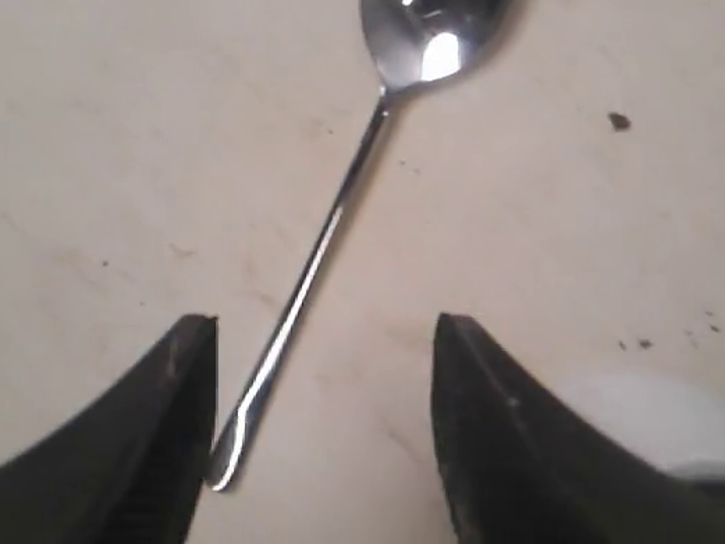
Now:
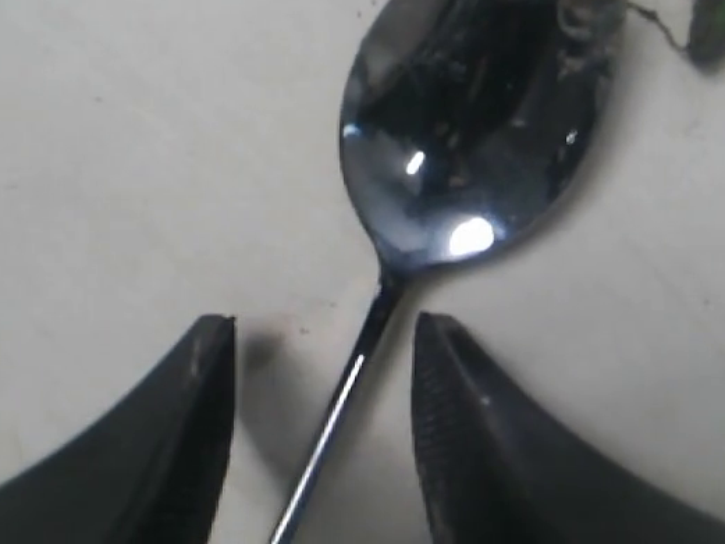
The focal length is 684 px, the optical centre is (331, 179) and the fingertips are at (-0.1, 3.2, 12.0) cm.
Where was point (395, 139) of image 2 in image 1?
out of view
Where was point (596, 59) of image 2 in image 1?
out of view
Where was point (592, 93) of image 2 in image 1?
out of view
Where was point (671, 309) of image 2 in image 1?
[558, 114]
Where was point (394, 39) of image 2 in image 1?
out of view
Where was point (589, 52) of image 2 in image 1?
out of view
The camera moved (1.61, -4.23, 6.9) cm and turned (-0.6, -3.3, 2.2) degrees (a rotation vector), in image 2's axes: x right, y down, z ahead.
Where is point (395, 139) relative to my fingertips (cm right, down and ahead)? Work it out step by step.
In image 1: out of view, so can't triangulate
Depth by eye ≈ 10.9 cm
Right of the camera = (x − centre x) × depth ÷ focal length = (395 − 331) × 10.9 ÷ 684 = 1.0 cm
Down from the camera = (y − centre y) × depth ÷ focal length = (139 − 179) × 10.9 ÷ 684 = -0.6 cm
From the fingertips = (right, down, depth) − fingertips = (1.0, -0.6, 10.9) − (-0.1, 3.2, 12.0) = (1.1, -3.8, -1.1) cm
Between the fingers? no
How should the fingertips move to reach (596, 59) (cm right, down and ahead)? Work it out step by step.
In image 1: out of view, so can't triangulate
Depth by eye ≈ 10.1 cm
Right of the camera = (x − centre x) × depth ÷ focal length = (596 − 331) × 10.1 ÷ 684 = 3.9 cm
Down from the camera = (y − centre y) × depth ÷ focal length = (59 − 179) × 10.1 ÷ 684 = -1.8 cm
From the fingertips = (right, down, depth) − fingertips = (3.9, -1.8, 10.1) − (-0.1, 3.2, 12.0) = (4.0, -5.0, -1.9) cm
Between the fingers? no
